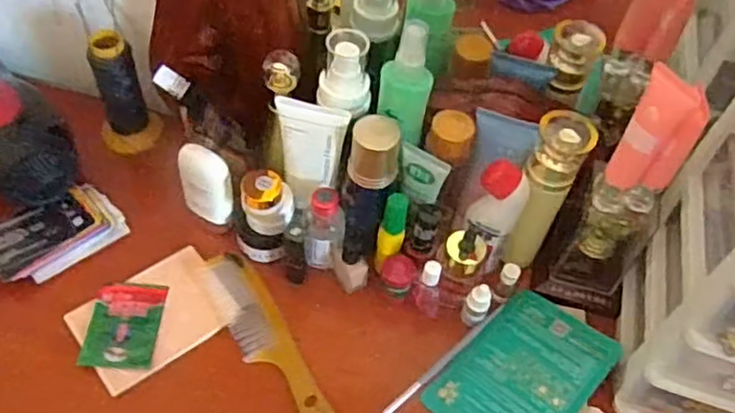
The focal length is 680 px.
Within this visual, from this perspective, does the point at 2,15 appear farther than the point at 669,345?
Yes

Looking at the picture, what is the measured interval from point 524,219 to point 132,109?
38.5 cm

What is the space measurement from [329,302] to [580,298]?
0.753 ft

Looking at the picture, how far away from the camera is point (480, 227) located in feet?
1.93

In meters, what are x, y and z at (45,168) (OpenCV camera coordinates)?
(-0.285, -0.033, 0.605)

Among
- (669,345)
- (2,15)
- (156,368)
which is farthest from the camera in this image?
(2,15)

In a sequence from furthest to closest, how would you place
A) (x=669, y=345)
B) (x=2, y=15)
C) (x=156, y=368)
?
(x=2, y=15) → (x=156, y=368) → (x=669, y=345)

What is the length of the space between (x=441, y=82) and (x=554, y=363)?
10.35 inches

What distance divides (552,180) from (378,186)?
0.465ft

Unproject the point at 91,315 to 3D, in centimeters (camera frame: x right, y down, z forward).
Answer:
(-23.2, 9.1, 57.5)

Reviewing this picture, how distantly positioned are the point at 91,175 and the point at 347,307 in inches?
11.28

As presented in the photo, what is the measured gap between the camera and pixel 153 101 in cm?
66.9

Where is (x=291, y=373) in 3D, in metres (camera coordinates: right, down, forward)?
(-0.063, 0.138, 0.563)

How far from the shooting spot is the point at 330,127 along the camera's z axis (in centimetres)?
54.6

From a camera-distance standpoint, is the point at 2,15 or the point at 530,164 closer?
the point at 530,164

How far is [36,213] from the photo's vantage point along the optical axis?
1.996 ft

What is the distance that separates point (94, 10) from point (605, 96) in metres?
0.49

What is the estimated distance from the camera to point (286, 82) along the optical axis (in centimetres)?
56.0

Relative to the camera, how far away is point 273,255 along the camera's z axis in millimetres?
617

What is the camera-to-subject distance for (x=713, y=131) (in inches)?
20.31

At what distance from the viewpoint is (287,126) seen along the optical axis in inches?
21.82

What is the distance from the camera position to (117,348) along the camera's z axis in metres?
0.56

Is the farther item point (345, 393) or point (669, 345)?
point (345, 393)
